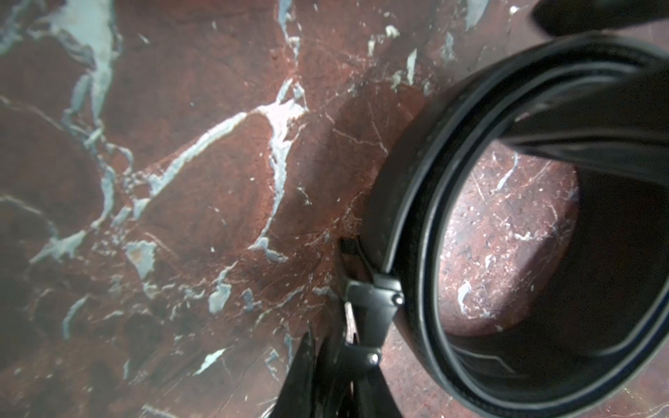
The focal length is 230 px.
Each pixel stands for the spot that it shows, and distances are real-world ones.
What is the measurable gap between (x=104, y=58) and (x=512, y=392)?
19.4cm

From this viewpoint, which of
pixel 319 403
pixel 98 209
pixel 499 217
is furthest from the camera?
pixel 499 217

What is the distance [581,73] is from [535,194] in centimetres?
6.2

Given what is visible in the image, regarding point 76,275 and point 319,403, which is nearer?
point 319,403

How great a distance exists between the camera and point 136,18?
3.01 inches

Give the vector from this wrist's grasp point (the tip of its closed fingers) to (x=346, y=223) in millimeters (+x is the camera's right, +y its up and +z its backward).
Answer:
(5, 44, -6)

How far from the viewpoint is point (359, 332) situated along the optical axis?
0.215 ft

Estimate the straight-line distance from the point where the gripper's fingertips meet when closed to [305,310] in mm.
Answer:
18

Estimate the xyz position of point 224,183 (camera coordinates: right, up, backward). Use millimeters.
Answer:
(-42, 9, -90)

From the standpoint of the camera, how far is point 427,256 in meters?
0.072

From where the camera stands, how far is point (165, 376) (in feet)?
0.322

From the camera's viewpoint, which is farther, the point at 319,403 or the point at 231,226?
the point at 231,226

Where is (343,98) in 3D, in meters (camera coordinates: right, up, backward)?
(0.004, 0.040, -0.093)

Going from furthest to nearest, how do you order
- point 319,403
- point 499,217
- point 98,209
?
point 499,217 > point 98,209 > point 319,403

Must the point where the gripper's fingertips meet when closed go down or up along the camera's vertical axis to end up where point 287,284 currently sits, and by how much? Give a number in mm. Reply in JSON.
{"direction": "up", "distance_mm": 19}

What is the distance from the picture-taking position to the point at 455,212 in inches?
4.35

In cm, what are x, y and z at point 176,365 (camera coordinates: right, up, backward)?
(-6.6, -6.2, -9.8)

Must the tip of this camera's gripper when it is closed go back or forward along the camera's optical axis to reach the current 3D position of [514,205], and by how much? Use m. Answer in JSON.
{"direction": "forward", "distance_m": 0.021}

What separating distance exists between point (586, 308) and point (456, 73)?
0.431 ft

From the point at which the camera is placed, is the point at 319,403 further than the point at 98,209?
No

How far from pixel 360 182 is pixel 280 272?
5.0cm

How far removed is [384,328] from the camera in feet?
0.212

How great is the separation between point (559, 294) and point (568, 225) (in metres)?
0.036

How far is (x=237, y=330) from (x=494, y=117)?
0.392 ft

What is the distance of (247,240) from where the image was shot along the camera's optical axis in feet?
0.312

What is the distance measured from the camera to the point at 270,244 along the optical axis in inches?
3.82

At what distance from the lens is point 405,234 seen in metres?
0.074
